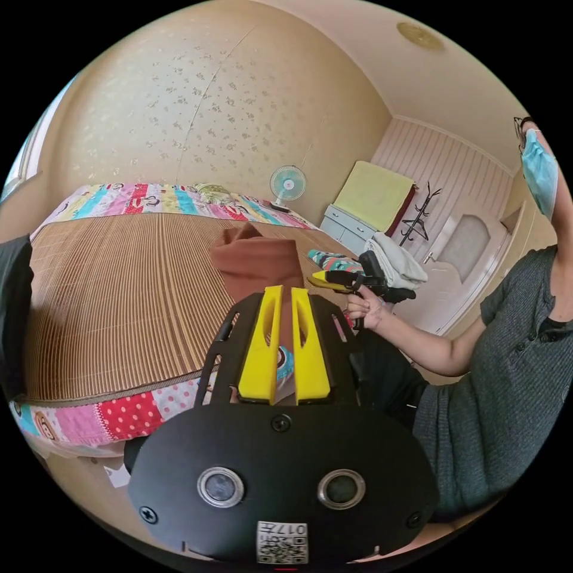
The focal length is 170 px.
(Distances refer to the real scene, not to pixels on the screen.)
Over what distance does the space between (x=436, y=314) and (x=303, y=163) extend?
118.44 inches

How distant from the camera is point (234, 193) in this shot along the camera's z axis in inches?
64.54

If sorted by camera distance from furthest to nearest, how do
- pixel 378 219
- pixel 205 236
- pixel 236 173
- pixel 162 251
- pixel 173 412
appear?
pixel 378 219, pixel 236 173, pixel 205 236, pixel 162 251, pixel 173 412

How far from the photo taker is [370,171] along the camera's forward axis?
6.950 ft

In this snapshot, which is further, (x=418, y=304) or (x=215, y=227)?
(x=418, y=304)

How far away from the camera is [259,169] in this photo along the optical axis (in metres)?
1.655

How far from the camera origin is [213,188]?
1.317m

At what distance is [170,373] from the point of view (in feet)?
0.825

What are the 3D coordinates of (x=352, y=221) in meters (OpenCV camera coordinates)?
(0.999, -1.119, 2.371)

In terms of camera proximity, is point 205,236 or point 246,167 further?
point 246,167

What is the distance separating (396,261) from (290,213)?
1.325 metres

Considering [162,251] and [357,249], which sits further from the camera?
[357,249]

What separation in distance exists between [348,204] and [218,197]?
212.7 cm

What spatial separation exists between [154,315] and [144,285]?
124 mm

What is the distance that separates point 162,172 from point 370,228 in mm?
2659

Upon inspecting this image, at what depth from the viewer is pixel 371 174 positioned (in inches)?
83.61

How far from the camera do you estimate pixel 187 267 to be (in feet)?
1.641

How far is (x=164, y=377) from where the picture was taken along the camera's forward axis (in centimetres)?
23.9

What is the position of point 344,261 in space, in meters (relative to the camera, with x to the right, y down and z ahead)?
(0.317, -0.176, 0.907)

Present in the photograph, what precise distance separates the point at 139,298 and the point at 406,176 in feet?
11.516

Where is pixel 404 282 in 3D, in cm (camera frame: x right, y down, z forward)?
(72.0, -6.8, 89.6)

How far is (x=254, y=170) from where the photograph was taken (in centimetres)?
162.5

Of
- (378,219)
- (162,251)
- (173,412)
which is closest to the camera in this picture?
(173,412)
